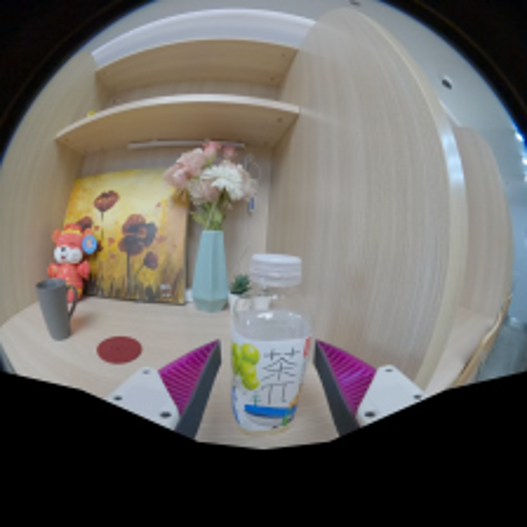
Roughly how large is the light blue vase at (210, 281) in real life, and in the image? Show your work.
True size ≈ 19.5 cm
Opposite edges: (210, 231), (210, 311)
Size in pixels = 311 − 231 = 80 px
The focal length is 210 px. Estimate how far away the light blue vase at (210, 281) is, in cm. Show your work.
Depth = focal length × true size / size in pixels = 210 × 19.5 / 80 = 51.2 cm
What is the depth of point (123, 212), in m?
0.49
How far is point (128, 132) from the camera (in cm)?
41.3
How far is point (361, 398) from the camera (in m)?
0.07
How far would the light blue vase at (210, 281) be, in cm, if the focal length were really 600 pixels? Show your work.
Depth = focal length × true size / size in pixels = 600 × 19.5 / 80 = 146.2 cm
